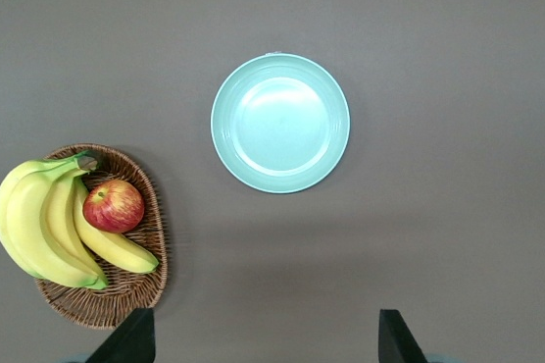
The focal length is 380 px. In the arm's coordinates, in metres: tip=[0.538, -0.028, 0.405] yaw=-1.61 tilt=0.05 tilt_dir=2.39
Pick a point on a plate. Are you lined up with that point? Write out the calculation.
Plate: at (279, 115)
Where the gripper would land: (294, 181)
Gap right in the image: about -0.020 m
Gap up in the image: about 0.096 m
Image right, in the arm's axes = (cos(yaw), sin(yaw)) = (cos(-1.61), sin(-1.61)) = (-0.039, -0.999)
Image up, in the arm's axes = (-sin(yaw), cos(yaw)) = (0.999, -0.039)
Move = gap right * image right + gap up * image up = -0.020 * (-0.039, -0.999) + 0.096 * (0.999, -0.039) = (0.097, 0.016) m
Goal = tip + move = (0.538, -0.028) + (0.097, 0.016) = (0.635, -0.012) m
Distance to move = sqrt(0.097^2 + 0.016^2) = 0.098 m
Lined up (within 0.02 m)? 0.098 >= 0.02, so no
